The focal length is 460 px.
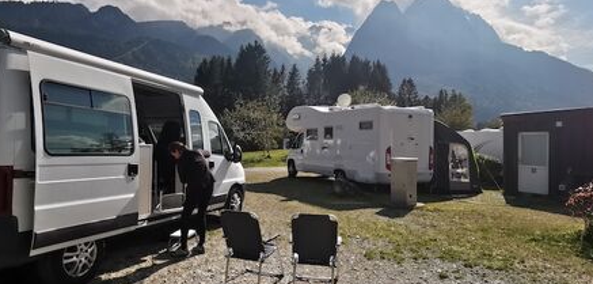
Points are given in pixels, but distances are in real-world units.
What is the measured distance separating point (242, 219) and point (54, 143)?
2.17 meters

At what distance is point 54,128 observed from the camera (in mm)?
4750

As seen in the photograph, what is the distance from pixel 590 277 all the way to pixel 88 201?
20.8ft

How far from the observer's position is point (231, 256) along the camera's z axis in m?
5.49

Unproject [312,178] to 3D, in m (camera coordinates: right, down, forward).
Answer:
(0.70, 1.59, 20.10)

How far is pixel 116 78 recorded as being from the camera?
18.9ft

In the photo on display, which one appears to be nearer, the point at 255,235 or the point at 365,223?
the point at 255,235

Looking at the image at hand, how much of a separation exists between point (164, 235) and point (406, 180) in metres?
6.63

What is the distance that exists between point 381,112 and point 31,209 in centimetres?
1101

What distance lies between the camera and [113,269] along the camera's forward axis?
602 centimetres

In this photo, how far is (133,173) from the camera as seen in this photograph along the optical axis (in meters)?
5.93

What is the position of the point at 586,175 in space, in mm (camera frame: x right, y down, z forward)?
(8874, 1035, 14428)

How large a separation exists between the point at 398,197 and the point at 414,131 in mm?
3205

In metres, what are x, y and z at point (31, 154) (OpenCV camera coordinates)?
(-2.62, 0.12, 4.48)

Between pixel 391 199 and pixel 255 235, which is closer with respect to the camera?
pixel 255 235

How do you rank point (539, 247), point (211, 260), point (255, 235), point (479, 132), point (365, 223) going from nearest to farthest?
1. point (255, 235)
2. point (211, 260)
3. point (539, 247)
4. point (365, 223)
5. point (479, 132)

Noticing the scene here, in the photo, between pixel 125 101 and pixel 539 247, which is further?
pixel 539 247

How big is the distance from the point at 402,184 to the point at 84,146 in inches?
346

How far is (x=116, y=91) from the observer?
5.72 metres

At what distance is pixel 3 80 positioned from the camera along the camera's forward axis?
14.1ft

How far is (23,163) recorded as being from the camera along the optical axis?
439cm

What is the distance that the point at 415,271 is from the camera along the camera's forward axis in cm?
639

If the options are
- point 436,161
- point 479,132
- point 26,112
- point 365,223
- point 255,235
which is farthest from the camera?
point 479,132
